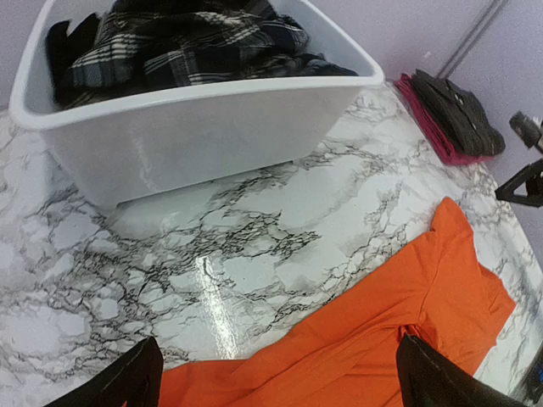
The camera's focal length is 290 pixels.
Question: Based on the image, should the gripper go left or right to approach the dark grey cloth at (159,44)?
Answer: Left.

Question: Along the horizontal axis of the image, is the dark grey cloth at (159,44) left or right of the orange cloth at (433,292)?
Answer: Left.

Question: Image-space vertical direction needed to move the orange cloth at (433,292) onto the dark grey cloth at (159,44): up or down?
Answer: Up.

